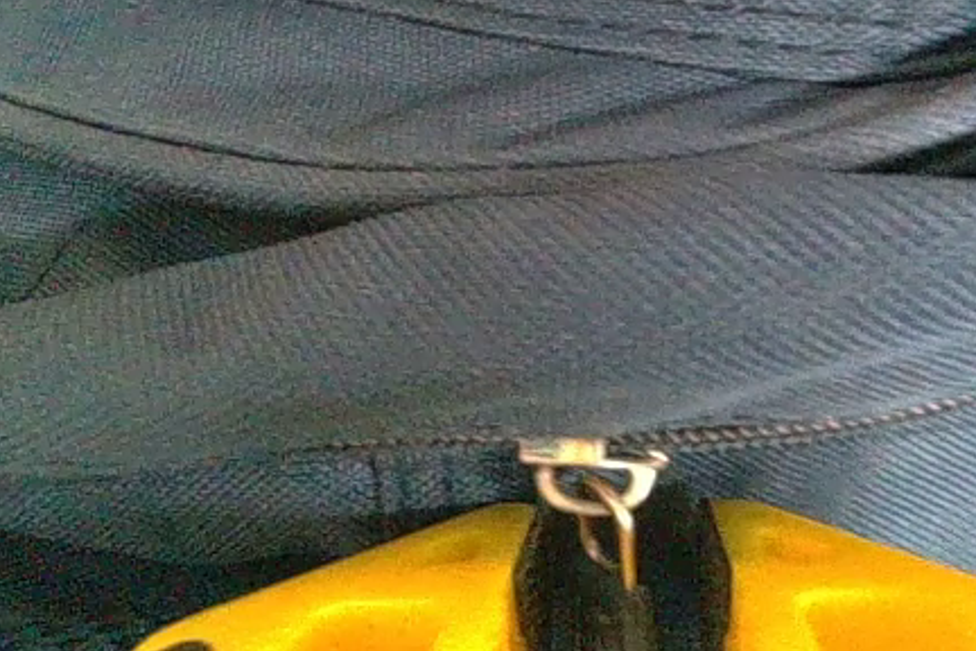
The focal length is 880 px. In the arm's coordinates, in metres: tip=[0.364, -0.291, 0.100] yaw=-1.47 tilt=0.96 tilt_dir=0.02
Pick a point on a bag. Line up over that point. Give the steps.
Bag: pixel (785, 82)
Where the gripper would land: (615, 555)
Offset right in the picture ≈ 0.018 m
Offset up in the picture ≈ 0.051 m
Picture right, in the arm's axes = (cos(yaw), sin(yaw)) = (cos(-1.47), sin(-1.47)) = (0.101, -0.995)
Picture up, in the arm's axes = (-sin(yaw), cos(yaw)) = (0.995, 0.101)
Move = offset right × picture right + offset up × picture up = 0.018 × (0.101, -0.995) + 0.051 × (0.995, 0.101) = (0.053, -0.013) m
Target = tip + move = (0.364, -0.291) + (0.053, -0.013) = (0.417, -0.304) m
Length of the move = √(0.053² + (-0.013)²) = 0.055 m
Lined up before moving (within 0.02 m)? 0.055 ≥ 0.02, so no
